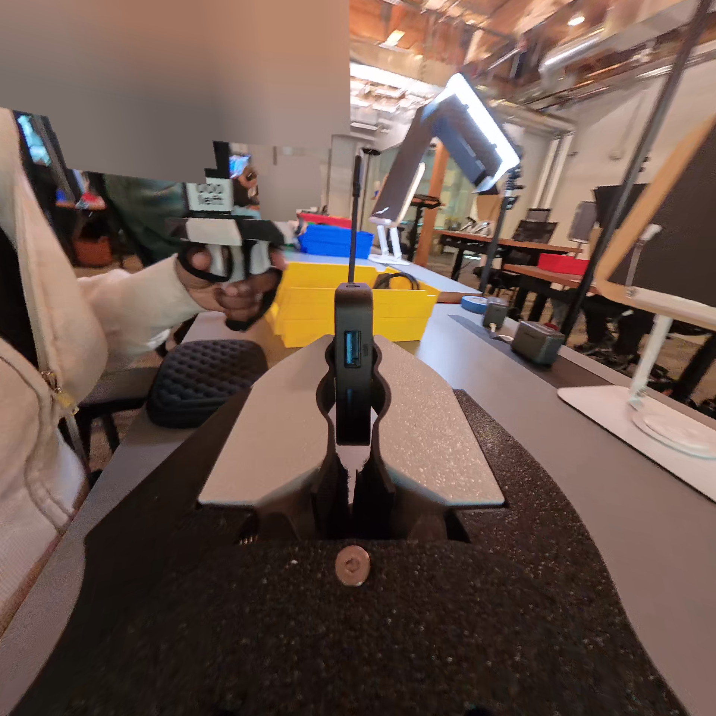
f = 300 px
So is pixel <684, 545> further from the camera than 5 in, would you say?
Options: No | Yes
Yes
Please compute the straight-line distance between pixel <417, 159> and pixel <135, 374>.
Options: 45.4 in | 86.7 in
45.4 in
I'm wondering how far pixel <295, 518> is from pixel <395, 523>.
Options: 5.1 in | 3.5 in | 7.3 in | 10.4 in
7.3 in
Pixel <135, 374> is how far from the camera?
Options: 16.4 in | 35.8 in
16.4 in
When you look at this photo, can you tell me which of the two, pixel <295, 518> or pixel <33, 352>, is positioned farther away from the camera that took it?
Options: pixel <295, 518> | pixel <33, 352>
pixel <33, 352>
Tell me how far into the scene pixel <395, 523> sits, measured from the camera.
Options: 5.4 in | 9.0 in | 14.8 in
9.0 in
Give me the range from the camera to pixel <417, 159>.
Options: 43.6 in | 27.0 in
43.6 in
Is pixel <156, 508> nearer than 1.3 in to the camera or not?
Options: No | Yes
No
